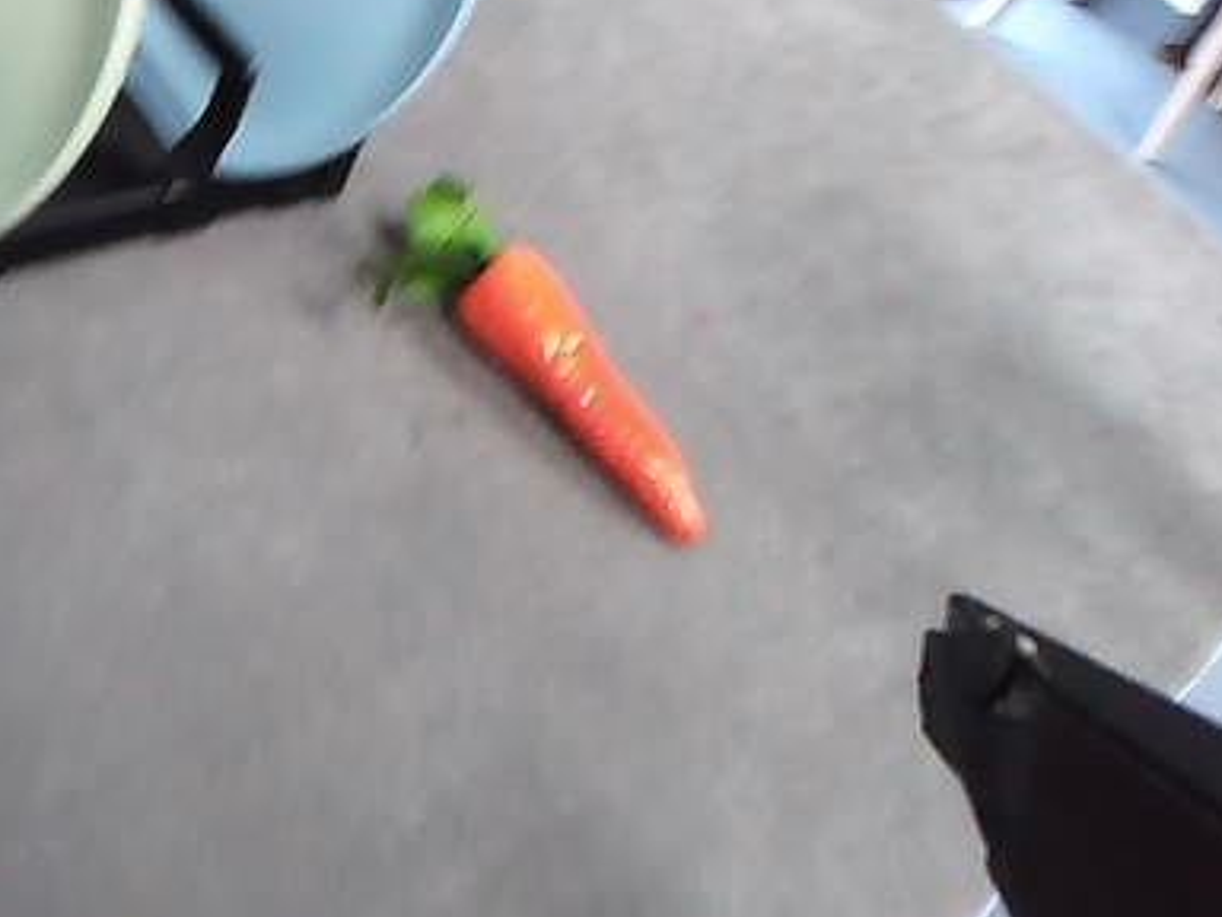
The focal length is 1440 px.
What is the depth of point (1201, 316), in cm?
82.7
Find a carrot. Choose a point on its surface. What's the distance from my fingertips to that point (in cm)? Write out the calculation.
Where the fingertips would meet: pixel (449, 650), depth ≈ 13.3 cm
Carrot: pixel (513, 307), depth ≈ 57.9 cm
Forward = object depth - fingertip depth = 57.9 - 13.3 = 44.6 cm
Right of the fingertips ≈ 2.6 cm
Down from the fingertips ≈ -4.8 cm
Distance = sqrt(forward^2 + right^2 + down^2) = sqrt(44.6^2 + 2.6^2 + (-4.8)^2) = 44.9 cm
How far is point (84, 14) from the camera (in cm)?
48.0
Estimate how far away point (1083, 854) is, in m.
0.109
